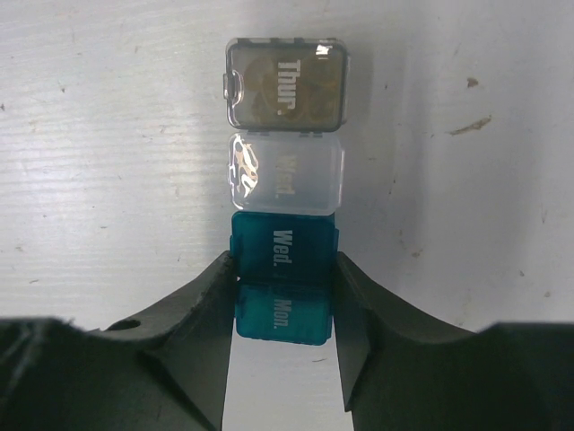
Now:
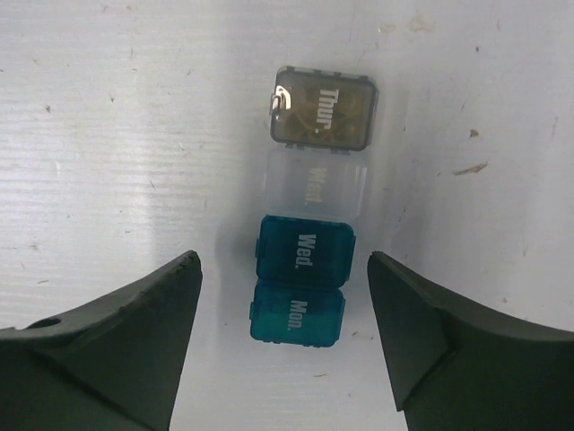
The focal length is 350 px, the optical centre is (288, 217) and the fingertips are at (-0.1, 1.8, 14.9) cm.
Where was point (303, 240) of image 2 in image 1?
[279, 236]
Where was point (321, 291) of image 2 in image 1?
[305, 288]
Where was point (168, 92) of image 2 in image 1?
[118, 75]
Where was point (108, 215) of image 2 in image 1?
[81, 212]
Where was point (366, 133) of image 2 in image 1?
[340, 109]
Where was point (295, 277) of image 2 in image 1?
[276, 274]
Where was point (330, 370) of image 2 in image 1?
[328, 355]
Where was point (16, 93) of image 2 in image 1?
out of view
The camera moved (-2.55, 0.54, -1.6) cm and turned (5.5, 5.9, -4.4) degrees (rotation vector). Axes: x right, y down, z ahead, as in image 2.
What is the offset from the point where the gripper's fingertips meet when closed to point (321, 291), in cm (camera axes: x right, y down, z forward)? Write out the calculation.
In image 1: (305, 288)
Lens distortion: small
Without the rotation = (305, 288) rotated by (-5.5, -5.9, 4.4) degrees = (262, 324)
Shift in x = 262 - 321 = -59 px
Pixels from centre = 262 - 288 = -26 px
Depth = (focal length * move right - pixels from centre * move ahead) / shift = (350 * (-2.55) - (-26) * (-1.6)) / (-59) = (-892.5 - 41.6) / (-59) = -934.1 / (-59) = 15.8 cm
Right of the camera = (x - centre x) * depth / focal length = (321 - 288) * 15.8 / 350 = 1.5 cm
Down from the camera = (y - centre y) * depth / focal length = (291 - 217) * 15.8 / 350 = 3.3 cm
Offset = (right, down, depth) - fingertips = (1.5, 3.3, 15.8) - (-0.1, 1.8, 14.9) = (1.6, 1.5, 0.9) cm
Between the fingers? maybe
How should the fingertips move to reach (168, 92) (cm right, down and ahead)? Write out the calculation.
In image 1: (118, 75)
Lens distortion: small
Without the rotation = (118, 75) rotated by (-5.5, -5.9, 4.4) degrees = (89, 92)
Shift in x = 89 - 168 = -79 px
Pixels from centre = 89 - 288 = -199 px
Depth = (focal length * move right - pixels from centre * move ahead) / shift = (350 * (-2.55) - (-199) * (-1.6)) / (-79) = (-892.5 - 318.4) / (-79) = -1210.9 / (-79) = 15.3 cm
Right of the camera = (x - centre x) * depth / focal length = (168 - 288) * 15.3 / 350 = -5.2 cm
Down from the camera = (y - centre y) * depth / focal length = (92 - 217) * 15.3 / 350 = -5.5 cm
Offset = (right, down, depth) - fingertips = (-5.2, -5.5, 15.3) - (-0.1, 1.8, 14.9) = (-5.1, -7.3, 0.4) cm
Between the fingers? no
